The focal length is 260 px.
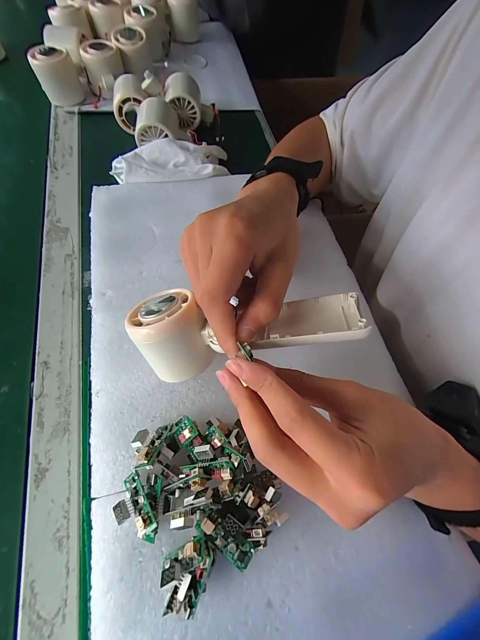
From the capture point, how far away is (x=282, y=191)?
0.21 metres

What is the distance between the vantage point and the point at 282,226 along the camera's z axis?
0.564ft

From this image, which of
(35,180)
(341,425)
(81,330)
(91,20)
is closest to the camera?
(341,425)

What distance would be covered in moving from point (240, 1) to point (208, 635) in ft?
3.24

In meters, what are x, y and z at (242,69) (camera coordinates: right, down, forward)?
(0.005, -0.522, 0.547)

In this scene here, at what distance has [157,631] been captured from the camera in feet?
0.53

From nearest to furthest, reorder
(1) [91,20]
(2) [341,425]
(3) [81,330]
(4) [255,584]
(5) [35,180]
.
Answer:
(2) [341,425] < (4) [255,584] < (3) [81,330] < (5) [35,180] < (1) [91,20]

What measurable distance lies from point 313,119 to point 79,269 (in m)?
0.33

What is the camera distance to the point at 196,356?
0.19m

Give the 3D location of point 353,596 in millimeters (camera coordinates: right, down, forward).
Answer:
(78, 189, 180)

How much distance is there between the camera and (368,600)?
0.18 meters

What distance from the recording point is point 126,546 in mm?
177

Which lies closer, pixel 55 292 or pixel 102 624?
pixel 102 624

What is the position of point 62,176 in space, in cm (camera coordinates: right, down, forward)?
(-24.1, -19.5, 35.5)

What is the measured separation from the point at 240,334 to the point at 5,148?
46.3 cm

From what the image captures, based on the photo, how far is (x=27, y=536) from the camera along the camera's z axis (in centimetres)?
19.7

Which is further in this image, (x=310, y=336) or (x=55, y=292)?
(x=55, y=292)

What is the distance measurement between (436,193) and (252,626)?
341mm

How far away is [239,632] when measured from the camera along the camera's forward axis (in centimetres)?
16.8

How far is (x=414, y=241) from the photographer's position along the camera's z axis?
24.1cm

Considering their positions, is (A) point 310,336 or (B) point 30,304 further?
(B) point 30,304

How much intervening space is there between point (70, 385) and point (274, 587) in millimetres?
229

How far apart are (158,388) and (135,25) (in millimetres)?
587
